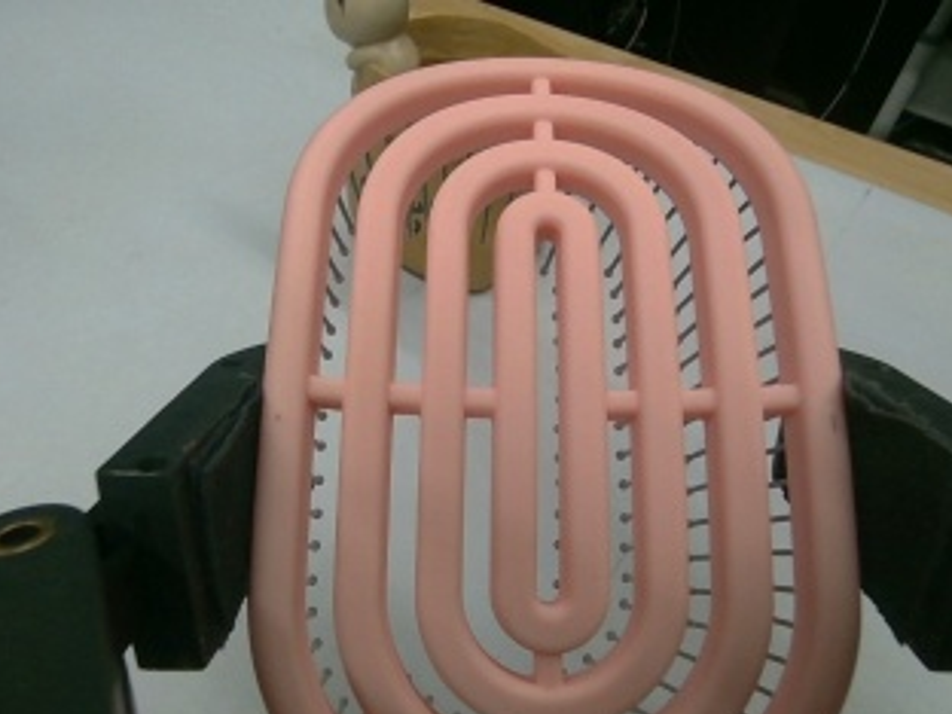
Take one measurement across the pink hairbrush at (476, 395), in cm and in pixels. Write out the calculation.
Actual span ~ 6.3 cm
Edge pixels: (266, 395), (840, 395)
Span in pixels = 840 - 266 = 574 px
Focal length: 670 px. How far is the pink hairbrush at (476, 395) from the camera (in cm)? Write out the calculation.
Depth = focal length * actual span / span in pixels = 670 * 6.3 / 574 = 7.4 cm
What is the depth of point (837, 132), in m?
0.40
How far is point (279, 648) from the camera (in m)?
0.07
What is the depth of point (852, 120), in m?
1.47
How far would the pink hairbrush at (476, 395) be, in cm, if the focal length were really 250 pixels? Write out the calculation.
Depth = focal length * actual span / span in pixels = 250 * 6.3 / 574 = 2.7 cm
